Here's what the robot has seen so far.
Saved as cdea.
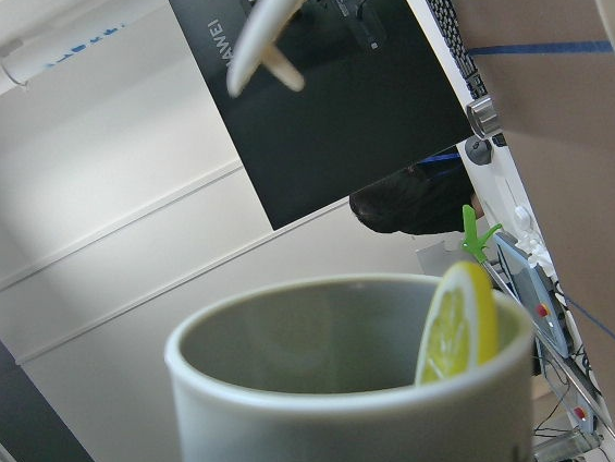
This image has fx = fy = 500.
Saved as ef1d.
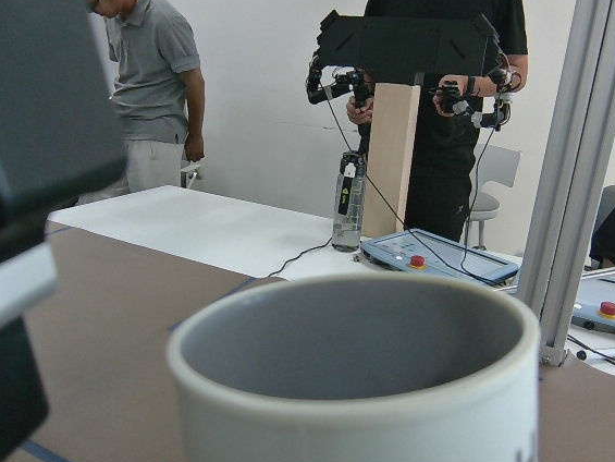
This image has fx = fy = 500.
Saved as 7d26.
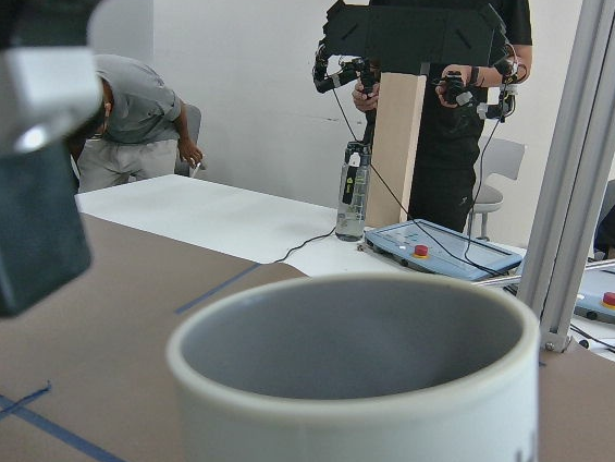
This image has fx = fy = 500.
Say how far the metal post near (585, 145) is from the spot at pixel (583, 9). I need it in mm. approx. 135 millimetres
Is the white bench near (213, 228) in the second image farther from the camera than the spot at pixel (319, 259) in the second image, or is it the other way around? the white bench near (213, 228) in the second image
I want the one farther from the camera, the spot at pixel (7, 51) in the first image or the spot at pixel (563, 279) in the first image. the spot at pixel (7, 51) in the first image
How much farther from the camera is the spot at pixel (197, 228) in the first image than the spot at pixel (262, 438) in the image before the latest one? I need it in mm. 2553 millimetres
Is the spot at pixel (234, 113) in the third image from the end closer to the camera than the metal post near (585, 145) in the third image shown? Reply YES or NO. NO
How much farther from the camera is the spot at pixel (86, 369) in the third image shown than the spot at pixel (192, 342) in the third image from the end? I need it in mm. 375 millimetres
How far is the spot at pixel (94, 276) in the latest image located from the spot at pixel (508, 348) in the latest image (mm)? approx. 666 millimetres
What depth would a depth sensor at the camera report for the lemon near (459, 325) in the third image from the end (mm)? approx. 119 millimetres
